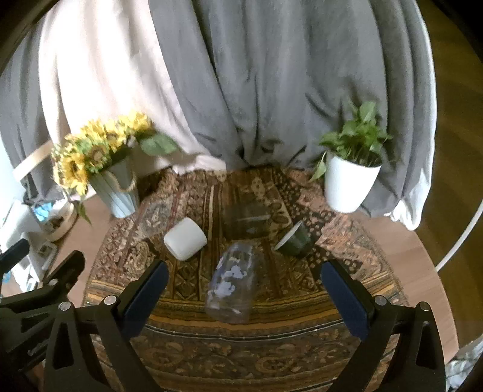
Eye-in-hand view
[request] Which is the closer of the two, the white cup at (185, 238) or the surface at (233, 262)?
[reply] the surface at (233, 262)
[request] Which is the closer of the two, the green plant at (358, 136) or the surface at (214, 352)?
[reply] the surface at (214, 352)
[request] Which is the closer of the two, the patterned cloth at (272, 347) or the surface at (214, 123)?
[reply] the patterned cloth at (272, 347)
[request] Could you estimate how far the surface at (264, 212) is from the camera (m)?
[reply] 0.363 m
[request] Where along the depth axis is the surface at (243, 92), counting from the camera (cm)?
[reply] 37.8 cm
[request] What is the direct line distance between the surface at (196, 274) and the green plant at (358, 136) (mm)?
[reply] 417 mm
